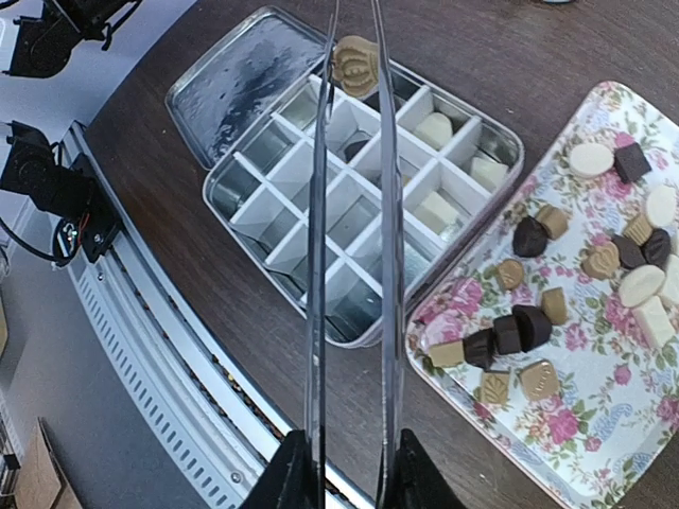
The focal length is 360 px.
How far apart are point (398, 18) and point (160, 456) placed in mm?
517

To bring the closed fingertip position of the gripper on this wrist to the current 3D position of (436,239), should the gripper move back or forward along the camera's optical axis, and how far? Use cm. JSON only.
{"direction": "forward", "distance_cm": 12.2}

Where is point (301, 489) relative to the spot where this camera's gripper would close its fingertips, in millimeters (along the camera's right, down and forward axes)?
(-12, 3, -19)

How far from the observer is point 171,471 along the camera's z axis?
280 millimetres

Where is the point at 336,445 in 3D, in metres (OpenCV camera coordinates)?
(-0.006, 0.150, 0.251)

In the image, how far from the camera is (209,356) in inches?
11.97

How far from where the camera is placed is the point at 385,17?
13.22 inches

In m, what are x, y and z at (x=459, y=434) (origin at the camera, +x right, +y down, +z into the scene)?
(0.083, 0.131, 0.228)

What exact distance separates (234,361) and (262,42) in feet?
1.162

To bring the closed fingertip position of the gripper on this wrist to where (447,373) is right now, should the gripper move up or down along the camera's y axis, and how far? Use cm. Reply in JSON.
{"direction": "down", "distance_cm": 3.1}

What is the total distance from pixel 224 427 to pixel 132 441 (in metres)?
0.131

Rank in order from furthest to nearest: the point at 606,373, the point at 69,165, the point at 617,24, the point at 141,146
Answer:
the point at 69,165
the point at 141,146
the point at 617,24
the point at 606,373

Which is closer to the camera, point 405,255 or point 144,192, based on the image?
point 405,255

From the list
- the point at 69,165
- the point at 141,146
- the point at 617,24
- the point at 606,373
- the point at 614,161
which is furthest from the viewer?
the point at 69,165

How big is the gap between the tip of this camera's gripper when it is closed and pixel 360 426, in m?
0.176

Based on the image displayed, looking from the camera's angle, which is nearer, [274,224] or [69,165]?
[274,224]

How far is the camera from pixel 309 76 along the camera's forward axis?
277 mm

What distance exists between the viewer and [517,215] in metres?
0.243

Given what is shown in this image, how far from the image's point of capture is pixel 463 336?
239 millimetres

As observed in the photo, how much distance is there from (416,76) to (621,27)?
0.270 meters

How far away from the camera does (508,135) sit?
215mm

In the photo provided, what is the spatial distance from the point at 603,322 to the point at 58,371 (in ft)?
1.965

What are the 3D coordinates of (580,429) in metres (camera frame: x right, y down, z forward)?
(0.168, 0.127, 0.196)

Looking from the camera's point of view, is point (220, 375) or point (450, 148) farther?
point (220, 375)

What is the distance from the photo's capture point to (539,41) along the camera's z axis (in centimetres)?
27.8

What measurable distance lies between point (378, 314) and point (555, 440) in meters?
0.164

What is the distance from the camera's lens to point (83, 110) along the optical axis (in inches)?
18.84
